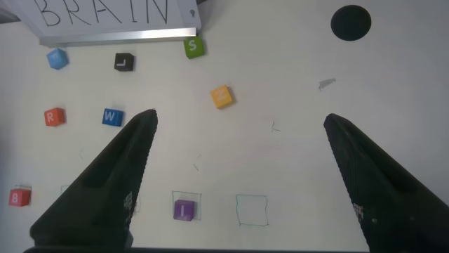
<question>Suppose someone pokes the block at (57,56) so it slides right in the picture; does it go toward the centre or away from the centre of the frame?</question>
<answer>Toward the centre</answer>
<question>Reading the scene right to left like a line of text, which comes first, the block at (57,56) or the green square?</question>
<answer>The green square</answer>
